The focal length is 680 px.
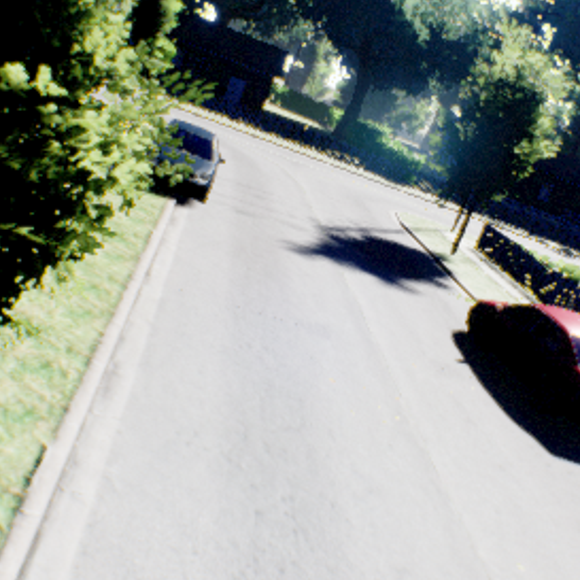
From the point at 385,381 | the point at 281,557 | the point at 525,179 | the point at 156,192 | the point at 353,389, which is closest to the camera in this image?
the point at 281,557

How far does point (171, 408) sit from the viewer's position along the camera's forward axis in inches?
325

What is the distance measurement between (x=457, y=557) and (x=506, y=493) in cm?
202

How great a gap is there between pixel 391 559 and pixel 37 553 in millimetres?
3286

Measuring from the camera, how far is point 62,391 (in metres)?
7.61

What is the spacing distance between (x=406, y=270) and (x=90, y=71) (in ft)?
54.2

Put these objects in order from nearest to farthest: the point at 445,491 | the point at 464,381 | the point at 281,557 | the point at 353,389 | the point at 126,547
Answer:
the point at 126,547, the point at 281,557, the point at 445,491, the point at 353,389, the point at 464,381

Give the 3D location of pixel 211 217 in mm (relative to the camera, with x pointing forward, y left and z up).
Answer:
(17455, 1920, 1892)

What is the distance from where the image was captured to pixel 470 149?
23.2 meters

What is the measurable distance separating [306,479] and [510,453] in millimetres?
4047

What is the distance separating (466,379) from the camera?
12.8m

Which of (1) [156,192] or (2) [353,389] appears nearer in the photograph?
(2) [353,389]

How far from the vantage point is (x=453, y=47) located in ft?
204

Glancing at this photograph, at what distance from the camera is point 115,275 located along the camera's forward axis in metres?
11.2

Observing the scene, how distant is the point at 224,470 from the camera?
744 centimetres

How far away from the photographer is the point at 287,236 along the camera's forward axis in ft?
60.5

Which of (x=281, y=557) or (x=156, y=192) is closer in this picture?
(x=281, y=557)

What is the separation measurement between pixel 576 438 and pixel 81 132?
10.6m

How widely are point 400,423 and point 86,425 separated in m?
4.51

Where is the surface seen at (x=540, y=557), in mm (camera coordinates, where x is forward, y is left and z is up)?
(7882, -2922, -3064)

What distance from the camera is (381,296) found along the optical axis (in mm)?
16133

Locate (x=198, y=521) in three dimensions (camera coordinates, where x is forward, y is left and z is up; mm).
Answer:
(6574, 796, -2087)

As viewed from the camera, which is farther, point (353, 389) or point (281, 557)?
point (353, 389)
